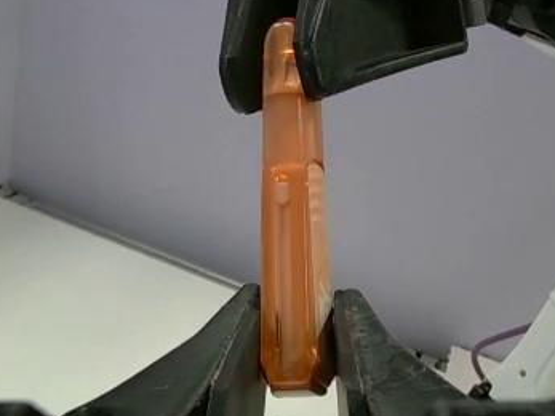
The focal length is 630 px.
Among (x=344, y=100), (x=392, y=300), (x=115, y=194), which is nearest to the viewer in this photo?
(x=344, y=100)

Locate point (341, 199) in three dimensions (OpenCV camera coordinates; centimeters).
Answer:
(8.8, -1.1, 84.6)

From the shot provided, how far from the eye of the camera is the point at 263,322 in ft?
0.38

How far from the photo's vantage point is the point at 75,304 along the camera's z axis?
764 mm

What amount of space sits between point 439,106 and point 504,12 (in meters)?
0.48

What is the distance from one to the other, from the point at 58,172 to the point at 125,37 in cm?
24.7

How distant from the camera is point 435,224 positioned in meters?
0.81

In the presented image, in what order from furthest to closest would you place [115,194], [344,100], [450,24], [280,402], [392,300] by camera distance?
1. [115,194]
2. [392,300]
3. [344,100]
4. [450,24]
5. [280,402]

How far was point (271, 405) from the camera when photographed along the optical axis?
0.281 ft

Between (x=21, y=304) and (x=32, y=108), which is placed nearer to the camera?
(x=21, y=304)

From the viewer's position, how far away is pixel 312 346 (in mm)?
102

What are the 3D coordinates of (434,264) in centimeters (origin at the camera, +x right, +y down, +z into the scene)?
(21.2, 7.7, 83.1)

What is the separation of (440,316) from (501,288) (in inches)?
3.66

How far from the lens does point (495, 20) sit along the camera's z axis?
0.996ft

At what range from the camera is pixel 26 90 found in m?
0.96

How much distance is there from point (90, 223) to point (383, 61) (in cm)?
90.2

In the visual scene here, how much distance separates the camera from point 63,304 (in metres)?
0.76

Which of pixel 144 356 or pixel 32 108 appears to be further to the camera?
pixel 32 108

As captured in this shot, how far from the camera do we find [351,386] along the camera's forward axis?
8.8 cm

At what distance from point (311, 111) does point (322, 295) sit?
40 mm

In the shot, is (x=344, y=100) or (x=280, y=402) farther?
(x=344, y=100)

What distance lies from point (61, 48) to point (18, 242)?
0.28 metres

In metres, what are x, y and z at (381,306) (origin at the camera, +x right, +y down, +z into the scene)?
(0.148, 0.140, 0.877)
